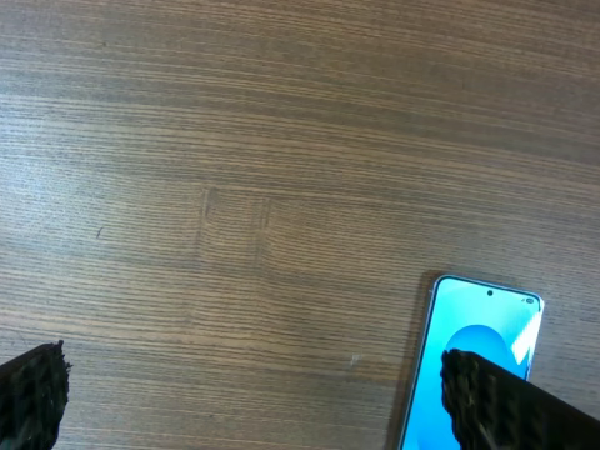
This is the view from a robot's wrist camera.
**Question:** Quick one: depth of the spot at (246, 115) in cm?
**Answer:** Approx. 24.6 cm.

**Question:** Find the depth of the spot at (369, 131). Report lengths in cm.
**Answer:** Approx. 25.8 cm.

**Question:** Can you tell if the spot at (179, 28) is more than 30 cm away from the camera? (yes/no)
**Answer:** No.

**Question:** Measure the straight-line distance from the spot at (344, 40) to the spot at (246, 115). Report lengths in cm.
**Answer:** Approx. 7.8 cm.

